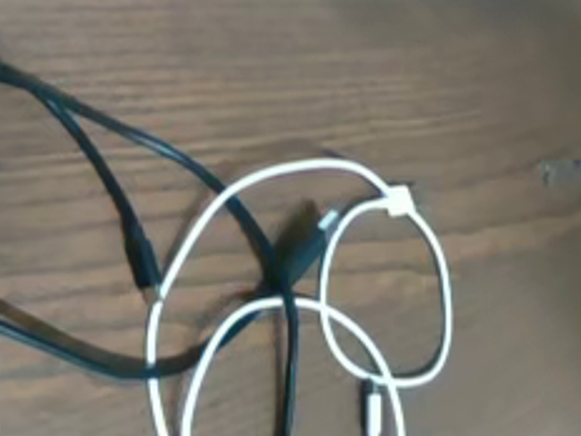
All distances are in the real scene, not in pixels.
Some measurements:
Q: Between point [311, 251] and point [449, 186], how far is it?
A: Around 0.112m.
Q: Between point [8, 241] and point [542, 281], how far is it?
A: Around 0.306m.
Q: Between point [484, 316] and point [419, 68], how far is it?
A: Around 0.141m.
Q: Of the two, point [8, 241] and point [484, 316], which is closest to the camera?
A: Point [8, 241].
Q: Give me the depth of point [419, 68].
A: Around 0.454m.
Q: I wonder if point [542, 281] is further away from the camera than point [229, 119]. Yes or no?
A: Yes.
